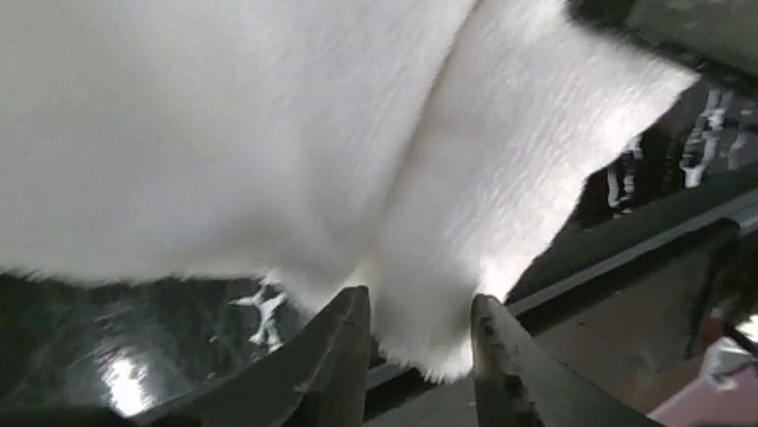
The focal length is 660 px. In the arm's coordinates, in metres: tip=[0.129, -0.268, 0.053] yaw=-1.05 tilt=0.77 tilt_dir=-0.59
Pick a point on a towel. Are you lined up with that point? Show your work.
Towel: at (198, 44)
Spot straight below the gripper: (393, 289)
Gap right in the picture: about -0.027 m
Gap up in the picture: about 0.057 m
Picture right, in the arm's axes = (cos(yaw), sin(yaw)) = (cos(-1.05), sin(-1.05)) = (0.498, -0.867)
Picture up, in the arm's axes = (-sin(yaw), cos(yaw)) = (0.867, 0.498)
Move = gap right * picture right + gap up * picture up = -0.027 * (0.498, -0.867) + 0.057 * (0.867, 0.498) = (0.036, 0.052) m
New position = tip + move = (0.129, -0.268) + (0.036, 0.052) = (0.165, -0.216) m
Distance to move = sqrt(0.036^2 + 0.052^2) = 0.063 m
Lined up (within 0.02 m)? 0.063 >= 0.02, so no
